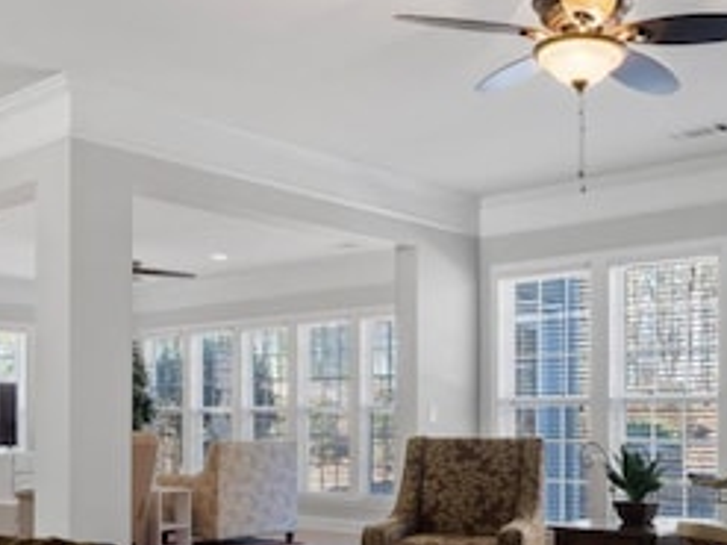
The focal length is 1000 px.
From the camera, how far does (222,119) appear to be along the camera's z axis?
18.6ft

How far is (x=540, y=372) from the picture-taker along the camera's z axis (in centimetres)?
685

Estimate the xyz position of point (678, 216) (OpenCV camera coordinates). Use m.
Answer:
(1.99, -0.36, 6.17)

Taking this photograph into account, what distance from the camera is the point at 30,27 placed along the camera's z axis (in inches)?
178

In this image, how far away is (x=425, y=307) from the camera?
6.88 metres

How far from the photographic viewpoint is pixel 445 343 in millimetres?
6986

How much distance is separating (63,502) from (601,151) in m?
3.55

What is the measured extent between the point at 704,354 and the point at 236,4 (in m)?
3.49

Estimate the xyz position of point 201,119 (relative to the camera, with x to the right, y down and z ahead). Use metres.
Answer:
(-0.81, -0.78, 5.64)

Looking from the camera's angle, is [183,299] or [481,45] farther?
[183,299]

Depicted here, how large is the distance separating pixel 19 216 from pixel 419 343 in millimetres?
3368

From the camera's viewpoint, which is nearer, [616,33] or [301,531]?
[616,33]

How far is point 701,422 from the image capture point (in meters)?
5.91

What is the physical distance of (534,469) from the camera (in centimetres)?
498

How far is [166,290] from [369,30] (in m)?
7.90

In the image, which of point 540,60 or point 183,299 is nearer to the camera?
point 540,60

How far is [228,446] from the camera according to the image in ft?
27.9

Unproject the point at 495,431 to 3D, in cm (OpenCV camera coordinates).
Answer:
(95, 113, 699)

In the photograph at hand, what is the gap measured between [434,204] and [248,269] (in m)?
4.22

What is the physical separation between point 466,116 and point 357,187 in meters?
1.24

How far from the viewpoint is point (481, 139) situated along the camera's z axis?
231 inches

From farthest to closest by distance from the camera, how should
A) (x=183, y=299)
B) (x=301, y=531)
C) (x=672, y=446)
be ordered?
(x=183, y=299)
(x=301, y=531)
(x=672, y=446)

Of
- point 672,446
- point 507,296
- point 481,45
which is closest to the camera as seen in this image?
point 481,45
